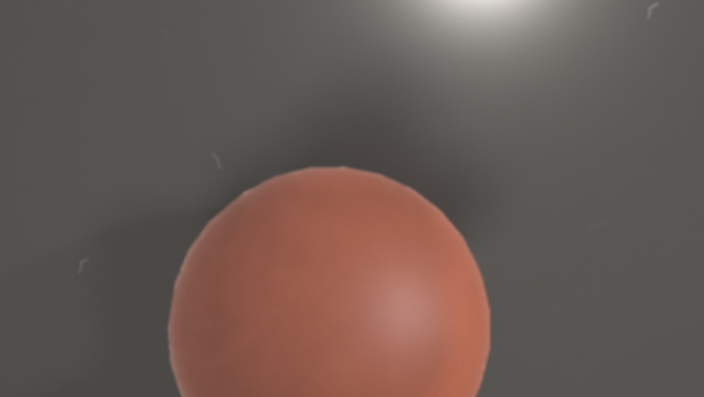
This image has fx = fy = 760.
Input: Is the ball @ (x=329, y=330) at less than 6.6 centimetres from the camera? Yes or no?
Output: no
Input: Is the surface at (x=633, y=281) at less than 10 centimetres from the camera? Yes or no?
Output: no
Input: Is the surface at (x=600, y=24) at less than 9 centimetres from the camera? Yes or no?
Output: no
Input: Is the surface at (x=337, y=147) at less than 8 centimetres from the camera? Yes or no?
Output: no
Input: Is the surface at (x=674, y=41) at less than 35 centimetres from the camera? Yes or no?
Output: yes
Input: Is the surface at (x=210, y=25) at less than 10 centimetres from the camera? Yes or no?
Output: no
